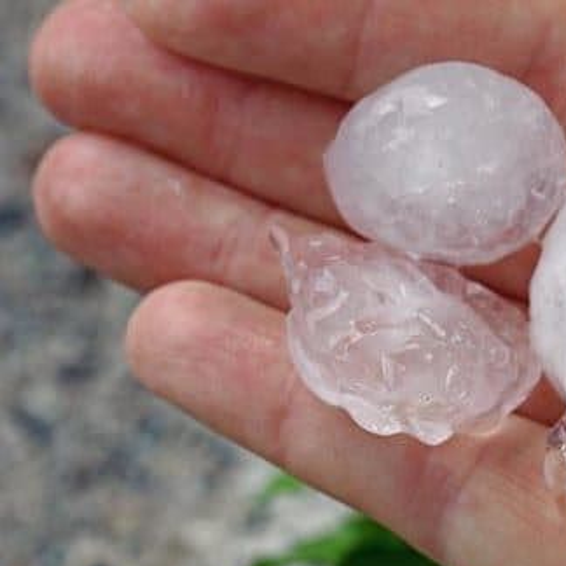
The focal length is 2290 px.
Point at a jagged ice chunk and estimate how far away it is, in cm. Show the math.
Location: (400, 339)
Edge pixels: (285, 273), (523, 399)
Apparent span = √((523 - 285)² + (399 - 273)²) = 269 px
Actual span ≈ 3.2 cm
Depth = focal length × actual span / apparent span = 2290 × 3.2 / 269 = 27.2 cm
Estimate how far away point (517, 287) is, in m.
0.304
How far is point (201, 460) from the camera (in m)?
0.403
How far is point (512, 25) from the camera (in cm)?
30.1
